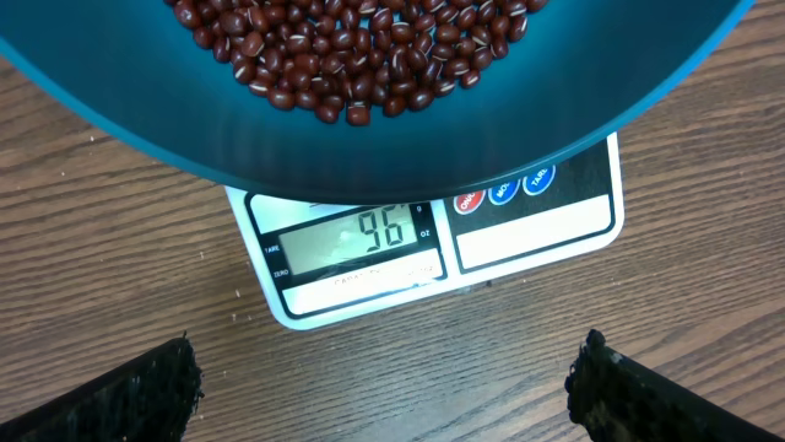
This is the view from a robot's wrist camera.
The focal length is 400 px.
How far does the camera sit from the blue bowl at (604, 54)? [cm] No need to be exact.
Approximately 9 cm.

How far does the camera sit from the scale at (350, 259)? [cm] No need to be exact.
Approximately 16 cm.

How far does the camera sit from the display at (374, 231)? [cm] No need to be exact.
Approximately 16 cm.

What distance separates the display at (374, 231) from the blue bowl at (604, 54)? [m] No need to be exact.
I'd say 0.10 m.

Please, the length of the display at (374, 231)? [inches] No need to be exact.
I make the display at (374, 231) about 2 in.

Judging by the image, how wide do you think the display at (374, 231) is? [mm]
I'd say 17 mm.

